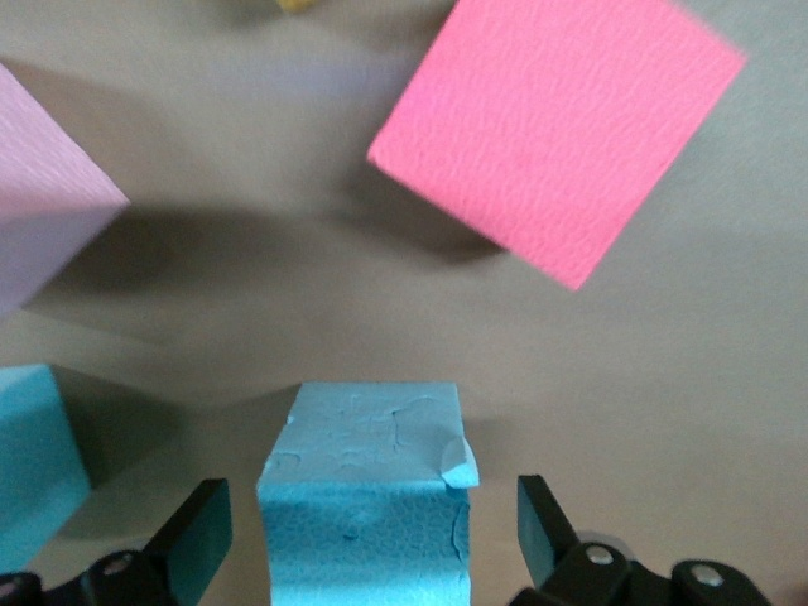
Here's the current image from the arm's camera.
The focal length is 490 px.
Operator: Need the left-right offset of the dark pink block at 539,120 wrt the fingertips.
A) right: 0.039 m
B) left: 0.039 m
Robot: A
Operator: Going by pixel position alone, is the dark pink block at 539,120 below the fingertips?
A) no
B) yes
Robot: A
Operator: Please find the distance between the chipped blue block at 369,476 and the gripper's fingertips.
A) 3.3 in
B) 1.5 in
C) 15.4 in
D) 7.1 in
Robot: B
